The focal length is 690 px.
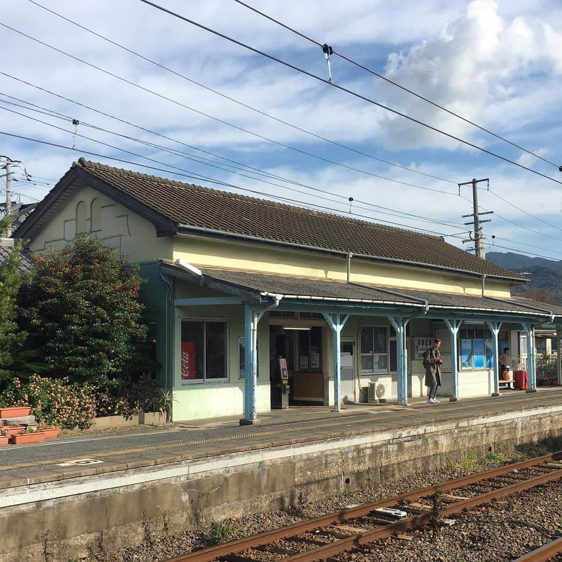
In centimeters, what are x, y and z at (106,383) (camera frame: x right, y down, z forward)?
(-353, 208, 1408)

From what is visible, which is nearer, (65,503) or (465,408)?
(65,503)

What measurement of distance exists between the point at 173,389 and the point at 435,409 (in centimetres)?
580

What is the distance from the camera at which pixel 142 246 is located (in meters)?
16.1

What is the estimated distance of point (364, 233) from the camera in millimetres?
23344

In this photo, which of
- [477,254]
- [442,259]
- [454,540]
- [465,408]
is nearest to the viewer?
[454,540]

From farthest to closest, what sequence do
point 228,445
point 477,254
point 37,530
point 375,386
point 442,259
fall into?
point 477,254 > point 442,259 > point 375,386 > point 228,445 > point 37,530

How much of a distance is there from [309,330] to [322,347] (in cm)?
59

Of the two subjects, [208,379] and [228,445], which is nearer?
[228,445]

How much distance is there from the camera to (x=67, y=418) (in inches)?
515

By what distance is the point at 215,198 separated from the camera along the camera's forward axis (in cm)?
1986

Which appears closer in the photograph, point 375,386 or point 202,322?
point 202,322

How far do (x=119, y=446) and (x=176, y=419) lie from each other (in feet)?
15.6

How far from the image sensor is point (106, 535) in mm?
7141

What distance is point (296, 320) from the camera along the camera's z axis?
17.4 meters

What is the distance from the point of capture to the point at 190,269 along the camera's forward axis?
14078 mm

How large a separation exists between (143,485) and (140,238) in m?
9.35

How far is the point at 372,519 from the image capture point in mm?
8641

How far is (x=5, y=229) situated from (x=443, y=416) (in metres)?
9.08

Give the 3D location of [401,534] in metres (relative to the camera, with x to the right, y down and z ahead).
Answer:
(1.38, 2.90, 7.96)

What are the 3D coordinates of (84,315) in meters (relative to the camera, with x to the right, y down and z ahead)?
(-3.97, 0.69, 13.98)

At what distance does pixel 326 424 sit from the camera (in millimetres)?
12234

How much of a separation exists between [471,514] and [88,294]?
863cm
